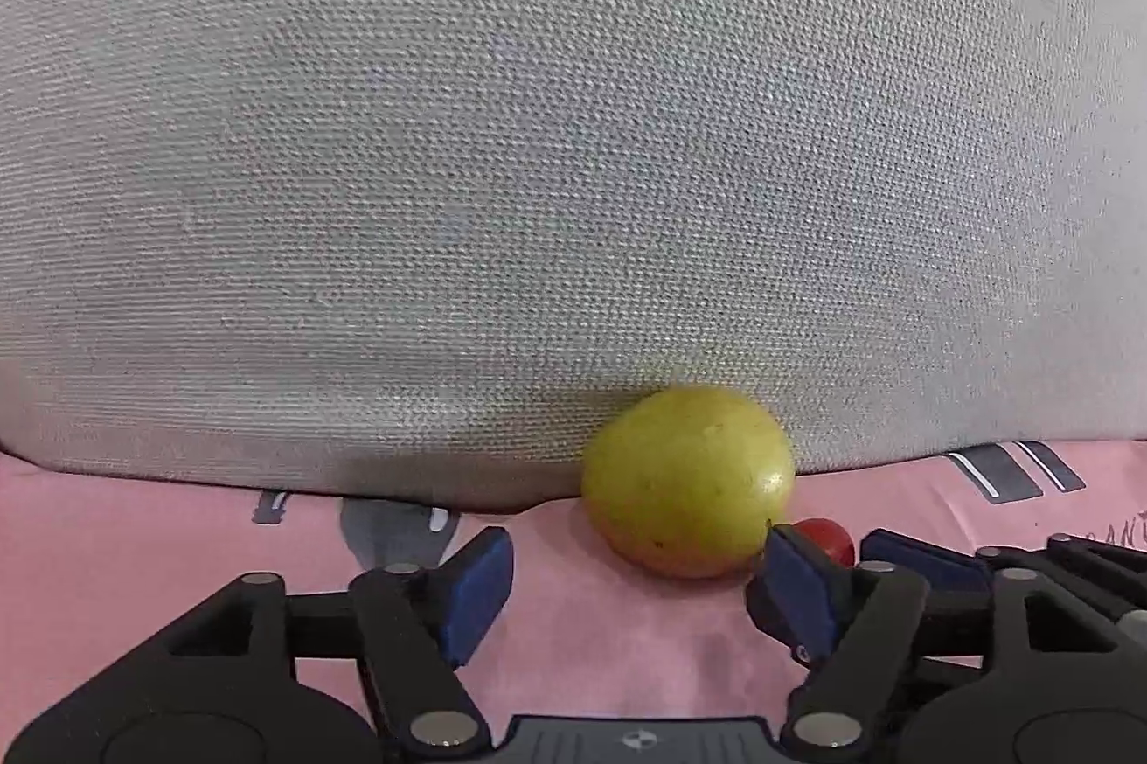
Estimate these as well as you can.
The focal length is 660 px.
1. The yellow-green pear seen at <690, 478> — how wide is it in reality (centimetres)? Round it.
7
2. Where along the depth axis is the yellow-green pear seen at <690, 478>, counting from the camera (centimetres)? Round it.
19
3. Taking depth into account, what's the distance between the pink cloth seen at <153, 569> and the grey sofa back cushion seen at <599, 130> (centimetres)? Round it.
20
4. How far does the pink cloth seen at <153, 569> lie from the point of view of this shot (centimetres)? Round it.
17
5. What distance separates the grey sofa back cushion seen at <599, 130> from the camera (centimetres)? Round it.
17
